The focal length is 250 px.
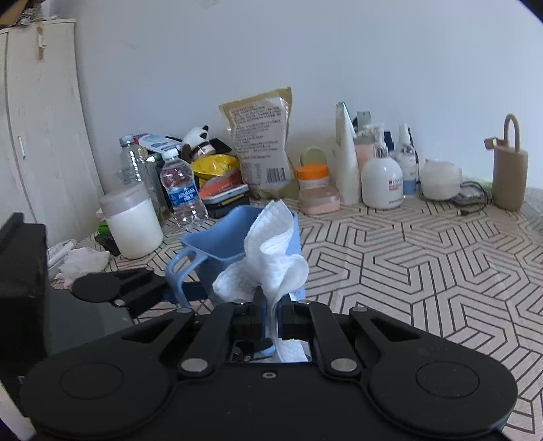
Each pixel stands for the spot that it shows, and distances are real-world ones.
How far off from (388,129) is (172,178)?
1.336 ft

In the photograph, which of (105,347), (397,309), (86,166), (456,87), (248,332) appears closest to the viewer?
(105,347)

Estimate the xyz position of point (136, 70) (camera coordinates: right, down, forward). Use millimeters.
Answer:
(-390, -493, 562)

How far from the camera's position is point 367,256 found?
0.267 m

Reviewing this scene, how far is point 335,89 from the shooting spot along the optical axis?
0.432 meters

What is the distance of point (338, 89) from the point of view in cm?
43.0

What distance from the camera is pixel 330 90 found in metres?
0.437

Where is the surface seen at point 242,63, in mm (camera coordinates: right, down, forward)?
(-57, -385, 471)

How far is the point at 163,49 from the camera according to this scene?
1.663 ft

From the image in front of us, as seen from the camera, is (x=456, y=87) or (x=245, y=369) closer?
(x=245, y=369)

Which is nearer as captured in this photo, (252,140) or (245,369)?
(245,369)

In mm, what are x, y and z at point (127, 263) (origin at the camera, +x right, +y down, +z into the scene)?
(-225, 41, 364)

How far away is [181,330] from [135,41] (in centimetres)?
84.0

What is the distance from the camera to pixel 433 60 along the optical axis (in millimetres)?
315

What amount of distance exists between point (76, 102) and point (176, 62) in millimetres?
517

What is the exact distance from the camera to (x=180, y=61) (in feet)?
1.682

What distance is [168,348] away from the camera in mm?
64

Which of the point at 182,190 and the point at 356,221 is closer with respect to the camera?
the point at 356,221

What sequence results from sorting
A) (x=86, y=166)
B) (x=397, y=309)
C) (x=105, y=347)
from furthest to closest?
(x=86, y=166) → (x=397, y=309) → (x=105, y=347)

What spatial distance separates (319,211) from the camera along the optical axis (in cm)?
37.9

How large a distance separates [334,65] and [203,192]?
1.172 feet

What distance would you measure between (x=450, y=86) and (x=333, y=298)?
17.88 inches

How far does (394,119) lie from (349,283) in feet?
1.187
